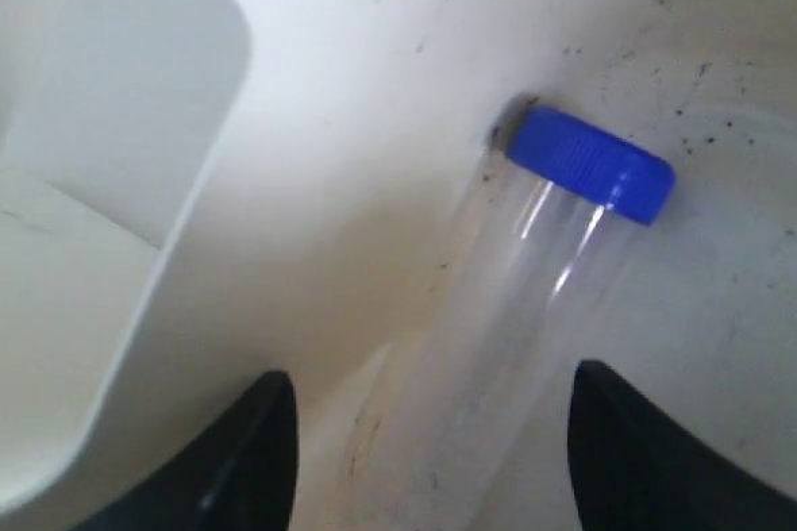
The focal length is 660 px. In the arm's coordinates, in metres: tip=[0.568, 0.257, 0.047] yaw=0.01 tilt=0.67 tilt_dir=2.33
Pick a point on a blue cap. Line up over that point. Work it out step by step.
Blue cap: pixel (589, 162)
Spot straight below the gripper: (518, 399)
Offset right in the picture ≈ 0.022 m
Offset up in the picture ≈ 0.050 m
Picture right, in the arm's axes = (cos(yaw), sin(yaw)) = (cos(0.01), sin(0.01)) = (1.000, 0.010)
Picture up, in the arm's axes = (-sin(yaw), cos(yaw)) = (-0.010, 1.000)
Move = offset right × picture right + offset up × picture up = 0.022 × (1.000, 0.010) + 0.050 × (-0.010, 1.000) = (0.021, 0.050) m
Goal = tip + move = (0.568, 0.257) + (0.021, 0.050) = (0.589, 0.307) m
Length of the move = √(0.021² + 0.050²) = 0.054 m
Lined up before moving (within 0.02 m)? 0.054 ≥ 0.02, so no
